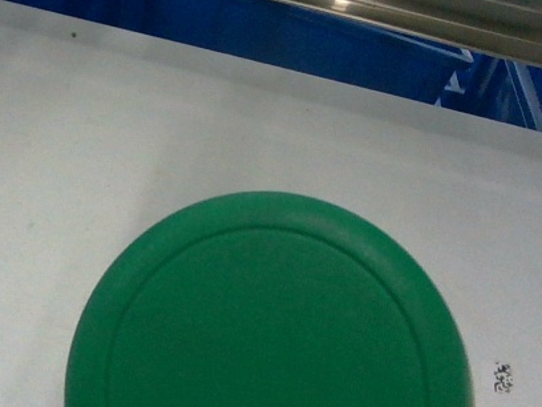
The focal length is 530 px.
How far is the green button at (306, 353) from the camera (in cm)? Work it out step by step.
Physical size ≈ 5.0 cm
Edge pixels: (69, 353), (465, 353)
Size in pixels = 465 - 69 = 396 px
Distance from the camera = focal length · physical size / size in pixels = 530 · 5.0 / 396 = 6.7 cm
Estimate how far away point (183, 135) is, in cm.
39.3
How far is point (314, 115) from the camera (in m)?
0.425
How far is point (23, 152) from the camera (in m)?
0.365
